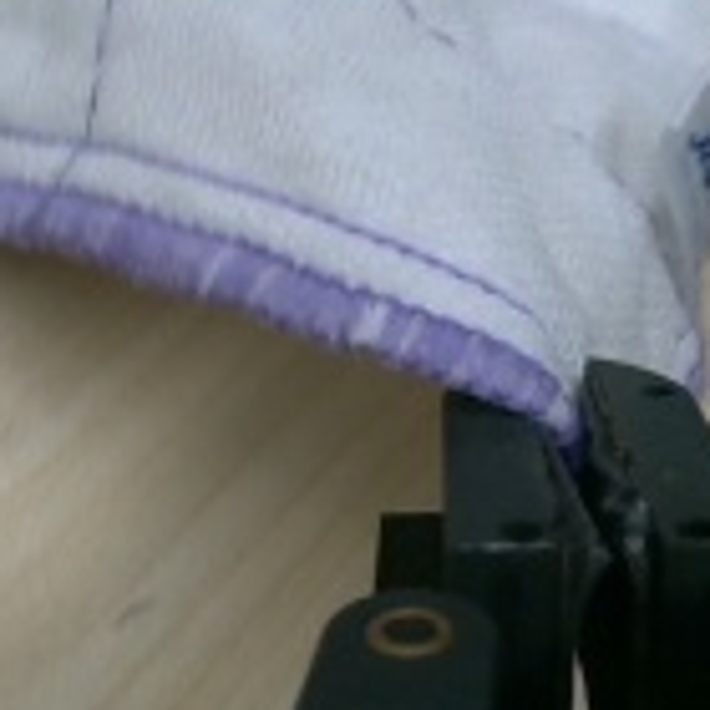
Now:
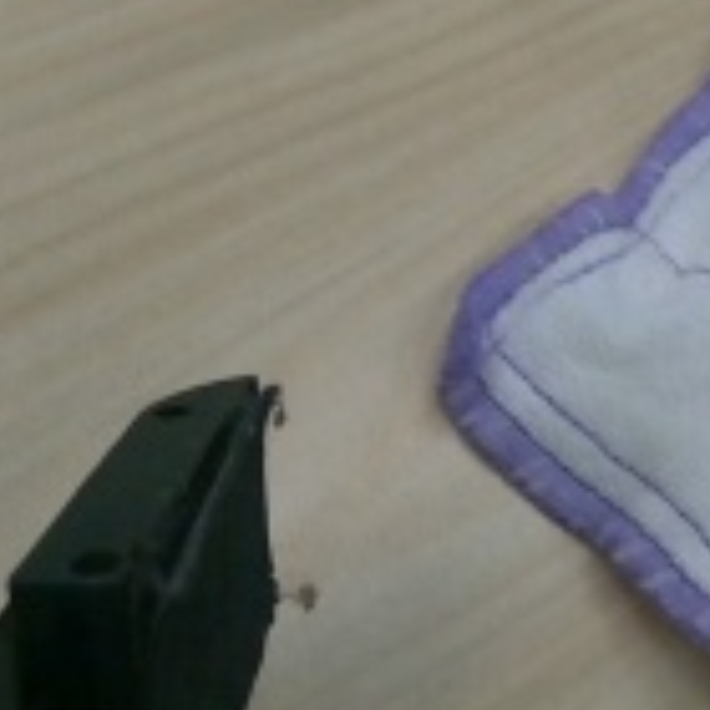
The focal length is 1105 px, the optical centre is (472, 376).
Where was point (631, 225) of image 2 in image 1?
out of view
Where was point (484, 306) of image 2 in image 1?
out of view
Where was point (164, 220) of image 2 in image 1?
out of view
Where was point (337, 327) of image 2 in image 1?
out of view
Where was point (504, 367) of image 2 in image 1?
out of view
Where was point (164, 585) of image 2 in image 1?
on the gripper
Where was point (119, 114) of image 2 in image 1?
out of view
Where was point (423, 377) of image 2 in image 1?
out of view
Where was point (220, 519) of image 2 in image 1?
on the gripper
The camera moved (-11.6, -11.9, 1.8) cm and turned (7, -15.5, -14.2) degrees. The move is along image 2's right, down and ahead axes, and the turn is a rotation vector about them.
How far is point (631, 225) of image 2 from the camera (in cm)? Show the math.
In image 1: out of view, so can't triangulate
Depth by eye ≈ 17.5 cm
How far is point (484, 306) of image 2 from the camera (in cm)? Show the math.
In image 1: out of view, so can't triangulate
Depth by eye ≈ 16.1 cm
